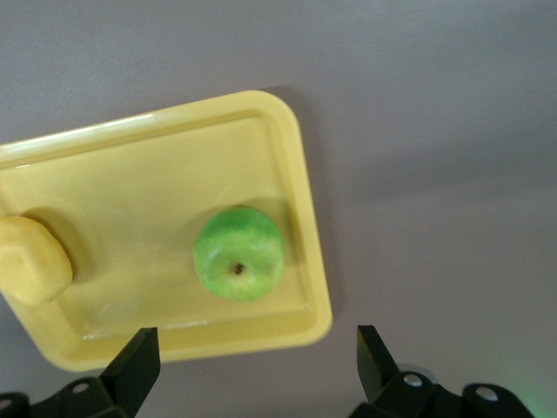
- gripper centering move for the round glossy green apple: left 21 millimetres / up 18 millimetres
- sideways and up-down TCP shift to the tray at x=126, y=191: left 135 millimetres / up 59 millimetres
- distance, fingertips to the potato: 257 millimetres
